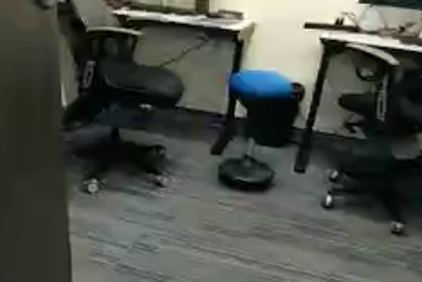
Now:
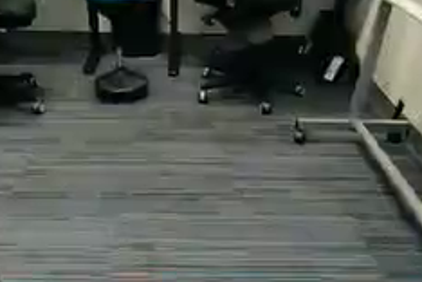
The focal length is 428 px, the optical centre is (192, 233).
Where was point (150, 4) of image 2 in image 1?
[292, 101]
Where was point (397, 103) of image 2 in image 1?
out of view
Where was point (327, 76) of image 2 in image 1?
out of view
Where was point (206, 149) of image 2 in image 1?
[323, 261]
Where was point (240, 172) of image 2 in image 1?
out of view
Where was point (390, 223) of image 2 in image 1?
out of view
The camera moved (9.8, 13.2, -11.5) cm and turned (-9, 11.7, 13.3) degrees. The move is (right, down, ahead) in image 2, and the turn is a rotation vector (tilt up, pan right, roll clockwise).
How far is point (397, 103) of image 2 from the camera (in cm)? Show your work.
Same point in image 1: out of view, so can't triangulate
Estimated depth ~ 223.3 cm
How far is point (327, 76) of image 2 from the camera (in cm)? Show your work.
Same point in image 1: out of view, so can't triangulate
Estimated depth ~ 265.2 cm
